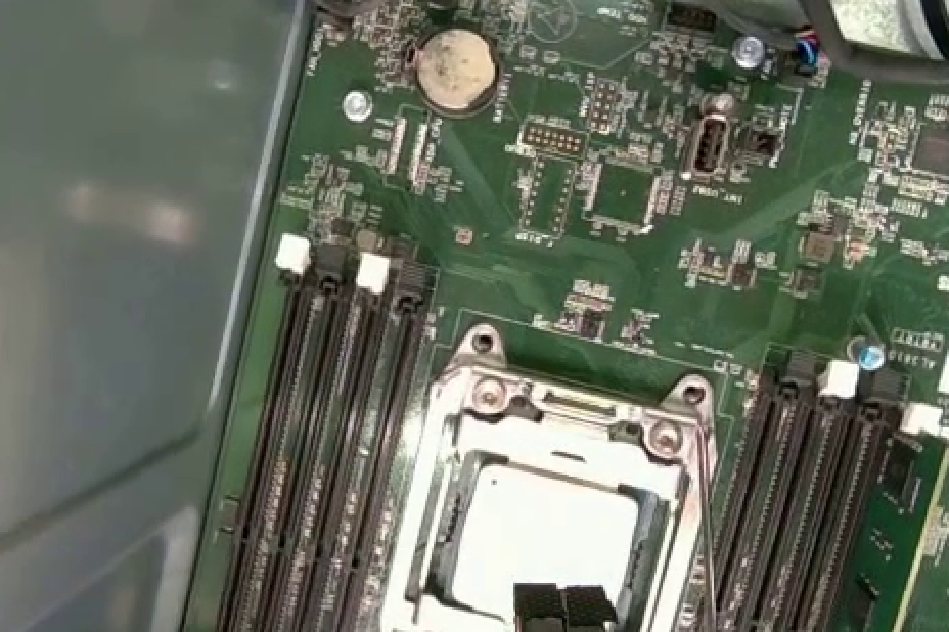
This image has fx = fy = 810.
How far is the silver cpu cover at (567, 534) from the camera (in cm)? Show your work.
True size: about 7.7 cm
Endpoints: (407, 498), (692, 563)
Apparent size = sqrt((692 - 407)^2 + (563 - 498)^2) = 292 px
Distance = focal length * true size / apparent size = 810 * 7.7 / 292 = 21.4 cm
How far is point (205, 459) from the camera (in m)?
0.213
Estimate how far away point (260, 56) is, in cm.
19.1
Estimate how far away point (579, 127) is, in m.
0.208
